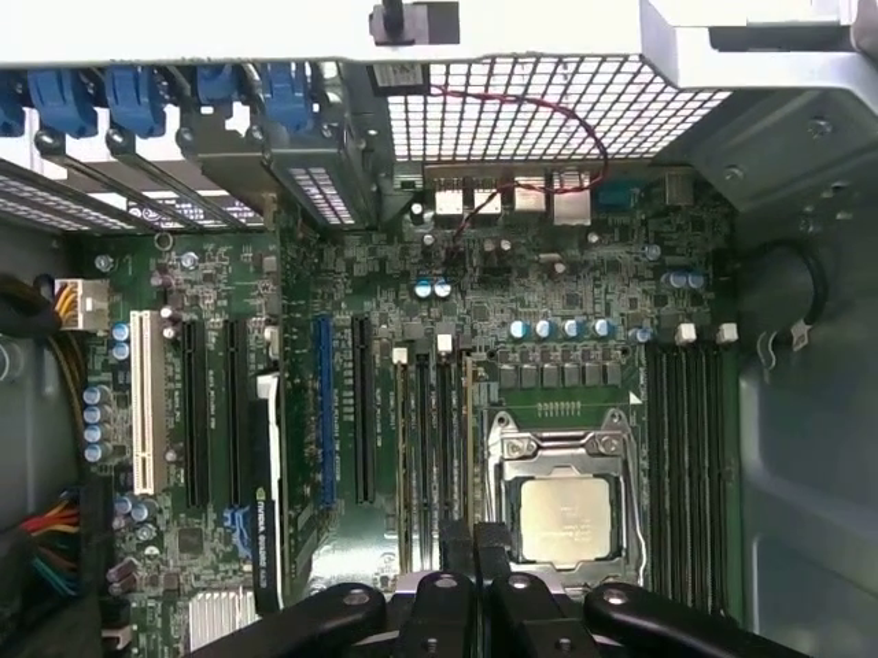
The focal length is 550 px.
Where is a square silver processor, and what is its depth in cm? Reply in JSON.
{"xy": [565, 514], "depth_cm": 26.1}
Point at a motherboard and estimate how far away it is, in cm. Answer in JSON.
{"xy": [312, 398], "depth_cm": 23.3}
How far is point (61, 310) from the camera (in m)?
0.232
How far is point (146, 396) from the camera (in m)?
0.249
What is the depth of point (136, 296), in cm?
26.3
